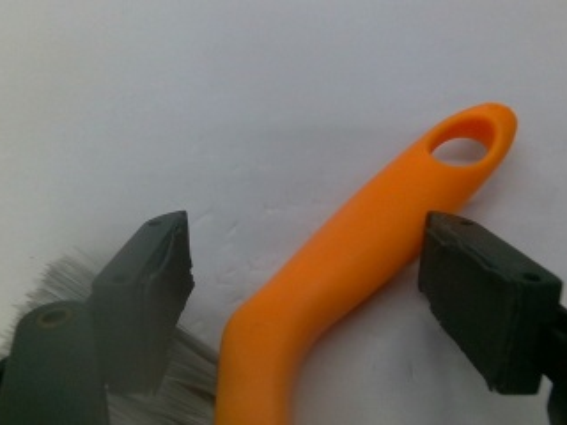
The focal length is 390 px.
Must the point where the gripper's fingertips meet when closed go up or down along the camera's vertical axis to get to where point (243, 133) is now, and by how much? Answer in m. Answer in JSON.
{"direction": "up", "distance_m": 0.037}

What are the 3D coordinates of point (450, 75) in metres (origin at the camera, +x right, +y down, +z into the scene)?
(0.067, -0.055, 0.157)

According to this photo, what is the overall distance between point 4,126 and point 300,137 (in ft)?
0.43

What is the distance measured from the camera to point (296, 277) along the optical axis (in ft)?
0.28

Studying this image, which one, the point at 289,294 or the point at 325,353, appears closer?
the point at 289,294

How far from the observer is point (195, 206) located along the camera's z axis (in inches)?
5.23

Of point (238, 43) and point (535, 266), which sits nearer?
point (535, 266)

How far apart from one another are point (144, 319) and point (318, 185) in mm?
80

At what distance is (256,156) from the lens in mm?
143

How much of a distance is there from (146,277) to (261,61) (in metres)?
0.13

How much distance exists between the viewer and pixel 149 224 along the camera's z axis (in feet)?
0.29

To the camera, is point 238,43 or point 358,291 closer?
point 358,291

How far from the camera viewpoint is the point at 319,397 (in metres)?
0.10

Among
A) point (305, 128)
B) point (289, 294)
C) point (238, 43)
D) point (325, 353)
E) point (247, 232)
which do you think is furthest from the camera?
point (238, 43)

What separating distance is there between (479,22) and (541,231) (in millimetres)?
107

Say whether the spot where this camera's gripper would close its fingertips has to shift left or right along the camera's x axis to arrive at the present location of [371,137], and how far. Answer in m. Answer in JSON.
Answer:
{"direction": "right", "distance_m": 0.027}

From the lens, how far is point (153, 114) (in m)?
0.16

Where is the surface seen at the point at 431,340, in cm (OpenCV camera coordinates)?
(3.9, 3.4, 10.3)

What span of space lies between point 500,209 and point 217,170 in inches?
3.75

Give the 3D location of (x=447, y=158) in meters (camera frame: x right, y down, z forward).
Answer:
(0.050, -0.016, 0.119)

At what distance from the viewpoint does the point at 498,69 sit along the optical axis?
0.16m

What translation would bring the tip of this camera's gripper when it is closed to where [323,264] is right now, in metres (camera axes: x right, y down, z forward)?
(0.004, 0.005, -0.026)

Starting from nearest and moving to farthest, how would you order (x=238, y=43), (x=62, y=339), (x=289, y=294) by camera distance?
1. (x=62, y=339)
2. (x=289, y=294)
3. (x=238, y=43)

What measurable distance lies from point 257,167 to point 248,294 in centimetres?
4.8

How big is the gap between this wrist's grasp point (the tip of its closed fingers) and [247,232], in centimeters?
2.1

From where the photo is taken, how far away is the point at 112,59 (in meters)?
0.18

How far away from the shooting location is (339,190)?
0.431 feet
